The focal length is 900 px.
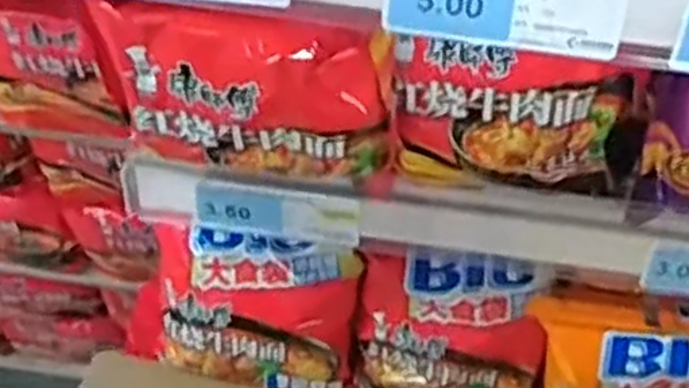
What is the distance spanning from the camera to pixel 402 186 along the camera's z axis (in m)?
0.505

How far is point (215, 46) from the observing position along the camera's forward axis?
409mm

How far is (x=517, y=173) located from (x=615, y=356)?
0.481 feet

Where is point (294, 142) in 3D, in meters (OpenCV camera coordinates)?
(-0.025, -0.026, 0.448)

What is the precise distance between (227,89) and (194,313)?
9.81 inches

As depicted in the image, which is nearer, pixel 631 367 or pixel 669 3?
pixel 669 3

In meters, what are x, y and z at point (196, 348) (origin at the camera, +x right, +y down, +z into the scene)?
(-0.105, 0.109, 0.644)

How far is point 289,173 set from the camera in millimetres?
487

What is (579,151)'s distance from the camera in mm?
465

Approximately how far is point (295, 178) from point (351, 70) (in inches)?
4.04

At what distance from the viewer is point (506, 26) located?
0.374 m

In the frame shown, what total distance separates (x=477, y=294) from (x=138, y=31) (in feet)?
0.945

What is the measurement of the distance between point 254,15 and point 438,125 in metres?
0.121

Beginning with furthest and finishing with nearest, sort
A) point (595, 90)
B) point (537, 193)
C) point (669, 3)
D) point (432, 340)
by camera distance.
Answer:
point (432, 340)
point (537, 193)
point (595, 90)
point (669, 3)

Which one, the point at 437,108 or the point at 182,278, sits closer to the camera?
the point at 437,108

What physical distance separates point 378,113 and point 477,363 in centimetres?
25.7

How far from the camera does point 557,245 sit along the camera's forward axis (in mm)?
525

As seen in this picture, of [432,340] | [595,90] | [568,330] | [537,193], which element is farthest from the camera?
[432,340]

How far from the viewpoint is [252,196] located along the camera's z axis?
52.5cm

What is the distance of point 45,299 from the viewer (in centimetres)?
127.3

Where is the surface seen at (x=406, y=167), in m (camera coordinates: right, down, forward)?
(0.034, -0.014, 0.489)

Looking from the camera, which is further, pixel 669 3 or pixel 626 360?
pixel 626 360

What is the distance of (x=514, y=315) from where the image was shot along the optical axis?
58.9 cm
